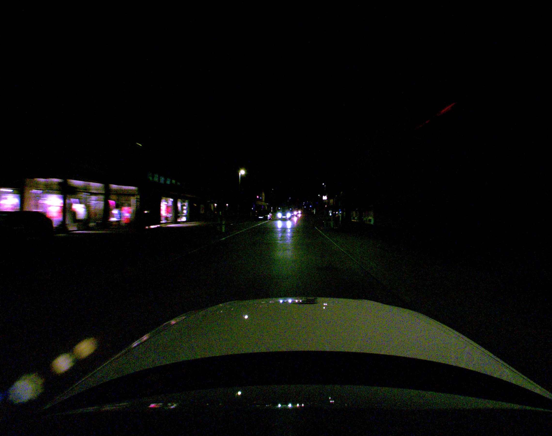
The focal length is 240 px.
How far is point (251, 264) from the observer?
691 centimetres

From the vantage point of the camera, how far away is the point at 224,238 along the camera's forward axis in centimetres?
1309

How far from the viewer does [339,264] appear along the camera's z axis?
6608 millimetres

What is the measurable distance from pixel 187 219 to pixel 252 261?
20232mm

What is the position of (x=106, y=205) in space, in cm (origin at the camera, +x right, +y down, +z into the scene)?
(-1210, -92, 1802)

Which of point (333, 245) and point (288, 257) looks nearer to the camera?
point (288, 257)

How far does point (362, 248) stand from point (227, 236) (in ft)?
26.1

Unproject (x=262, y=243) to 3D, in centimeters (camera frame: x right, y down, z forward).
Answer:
(-59, 115, 1105)

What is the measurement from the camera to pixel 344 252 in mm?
8406

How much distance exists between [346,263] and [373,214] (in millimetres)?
15607

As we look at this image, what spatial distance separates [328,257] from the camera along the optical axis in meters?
7.50

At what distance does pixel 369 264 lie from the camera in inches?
249

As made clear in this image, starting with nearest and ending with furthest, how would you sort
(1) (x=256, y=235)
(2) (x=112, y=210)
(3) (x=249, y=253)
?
1. (3) (x=249, y=253)
2. (1) (x=256, y=235)
3. (2) (x=112, y=210)

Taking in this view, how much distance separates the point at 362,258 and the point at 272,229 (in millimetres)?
11918

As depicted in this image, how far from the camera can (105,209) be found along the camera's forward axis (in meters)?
18.0

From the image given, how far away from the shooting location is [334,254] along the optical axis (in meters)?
8.04

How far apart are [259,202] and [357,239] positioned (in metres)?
38.4

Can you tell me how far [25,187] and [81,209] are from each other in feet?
12.4

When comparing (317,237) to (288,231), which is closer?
(317,237)

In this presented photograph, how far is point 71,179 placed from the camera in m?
15.4

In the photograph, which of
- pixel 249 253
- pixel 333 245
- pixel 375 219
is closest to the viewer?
pixel 249 253

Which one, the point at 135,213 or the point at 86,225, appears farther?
the point at 135,213

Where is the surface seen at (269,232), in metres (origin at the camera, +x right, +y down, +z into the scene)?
(-0.36, 0.98, 16.08)
